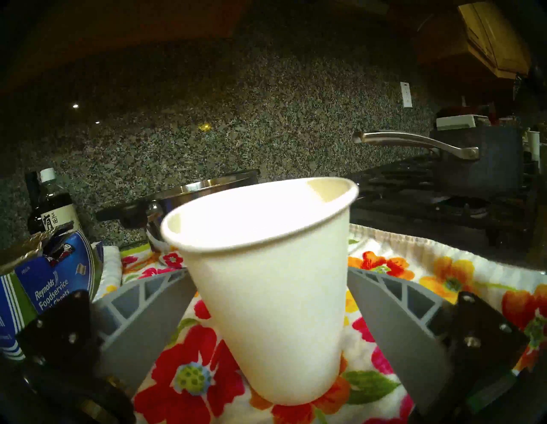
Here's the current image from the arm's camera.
Operator: Estimate the distance that separates the spot at (271, 183) and the spot at (81, 277). Use cm.
Robot: 24.3
Operator: Which is more close to camera, the spot at (184, 40) or the spot at (363, 345)?
Robot: spot at (363, 345)
Operator: From this vantage point, how far off is the spot at (344, 336)? Use cm.
Robot: 13.4
